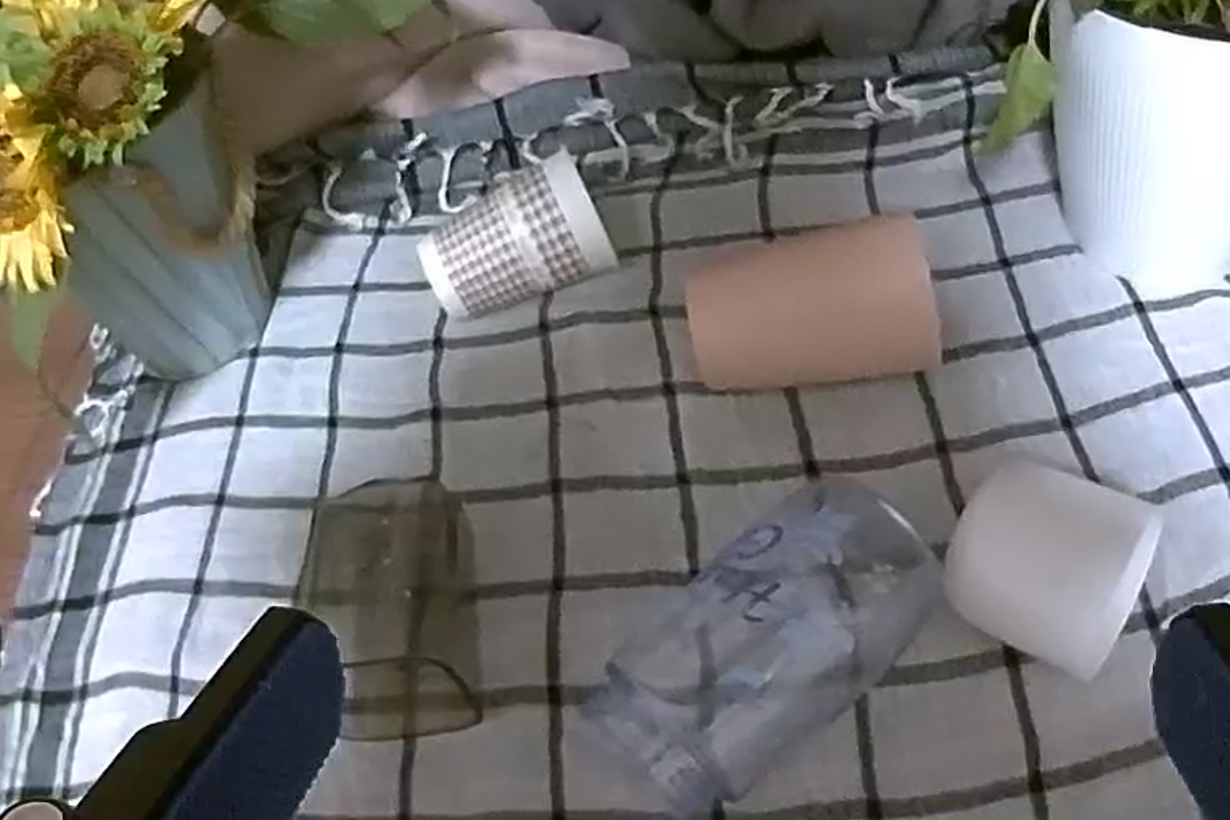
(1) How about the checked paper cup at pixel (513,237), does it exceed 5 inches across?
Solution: No.
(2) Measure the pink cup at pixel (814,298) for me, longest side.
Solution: ~4.3 inches.
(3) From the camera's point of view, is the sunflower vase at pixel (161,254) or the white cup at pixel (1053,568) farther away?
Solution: The sunflower vase.
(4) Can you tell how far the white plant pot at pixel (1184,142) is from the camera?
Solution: ~16.1 inches.
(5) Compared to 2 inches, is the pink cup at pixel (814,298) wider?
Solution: Yes.
